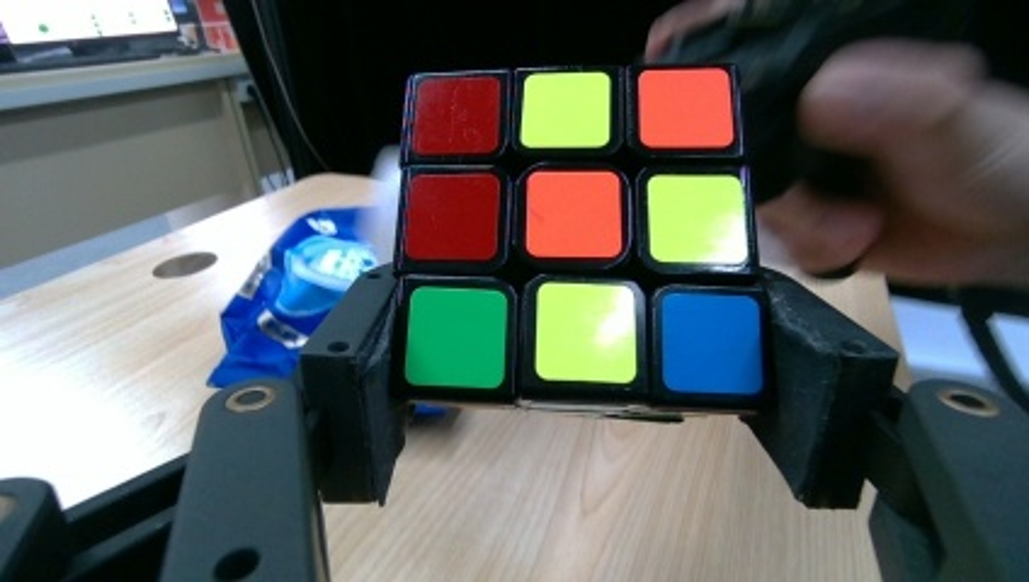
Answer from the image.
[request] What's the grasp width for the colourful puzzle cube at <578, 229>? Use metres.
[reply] 0.060m
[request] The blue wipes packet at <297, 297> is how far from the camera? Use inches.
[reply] 11.3in
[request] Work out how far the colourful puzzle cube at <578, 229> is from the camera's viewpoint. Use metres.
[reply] 0.088m
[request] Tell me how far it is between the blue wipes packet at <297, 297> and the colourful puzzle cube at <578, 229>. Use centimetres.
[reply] 23.8cm
